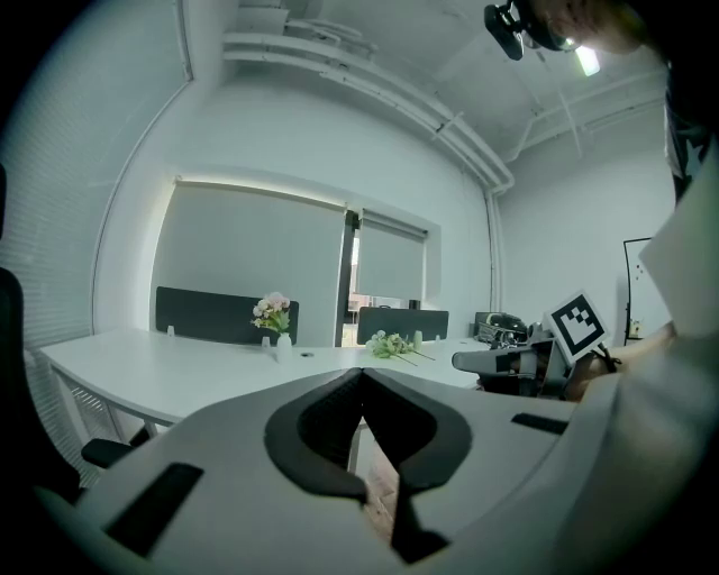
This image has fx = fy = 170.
- How much is the distance from the spot at (234, 242) to the vase @ (282, 345)? Use millimeters. Tell me briefly.
- Around 714 mm.
- What's the distance from my viewpoint to the vase @ (282, 345)? Use millimeters. Tell me briefly.
- 633 mm.
- Which is further off, the spot at (337, 330) or the spot at (230, 376)? Answer in a sentence.
- That would be the spot at (337, 330).
- The spot at (234, 242) or the spot at (352, 164): which one is farther away from the camera? Answer in a sentence.
- The spot at (352, 164) is the farther one.
- quick q: the spot at (312, 255) under 800 mm from the cam? True or false?
- False
- So how far away from us is the spot at (301, 309) in this picture? Use millimeters. Tell me briefly.
- About 1024 mm.
